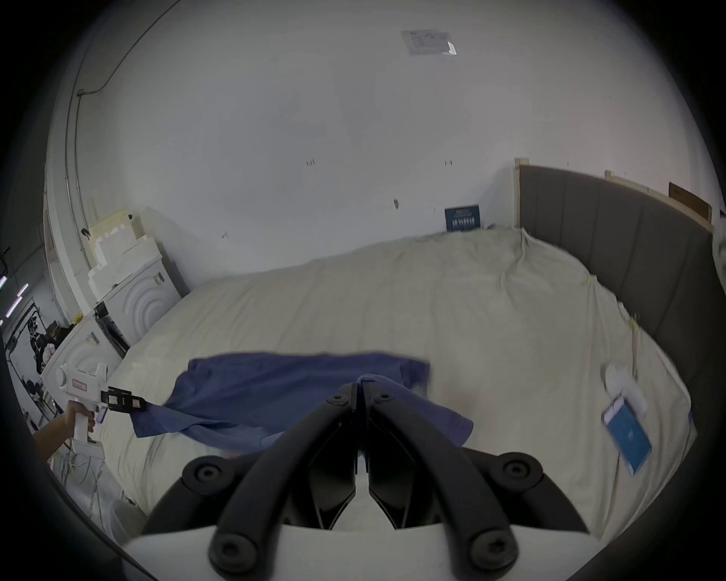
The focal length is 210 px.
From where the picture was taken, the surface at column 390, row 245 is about 94 cm away.
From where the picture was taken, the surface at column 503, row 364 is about 32 cm away.
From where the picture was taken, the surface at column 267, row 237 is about 108 cm away.
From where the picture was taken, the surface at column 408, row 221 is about 98 cm away.
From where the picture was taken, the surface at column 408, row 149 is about 80 cm away.
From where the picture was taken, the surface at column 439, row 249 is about 79 cm away.
